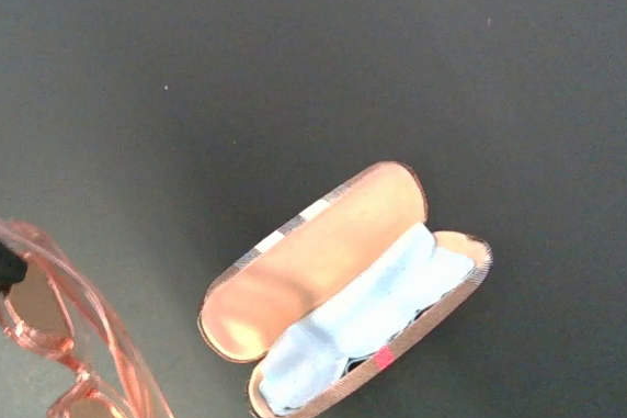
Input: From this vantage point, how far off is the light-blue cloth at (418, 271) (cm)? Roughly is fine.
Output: 29 centimeters
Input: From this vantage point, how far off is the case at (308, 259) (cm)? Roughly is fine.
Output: 28 centimeters
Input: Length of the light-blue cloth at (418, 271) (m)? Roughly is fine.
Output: 0.14 meters
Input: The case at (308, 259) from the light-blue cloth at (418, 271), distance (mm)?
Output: 70 millimeters
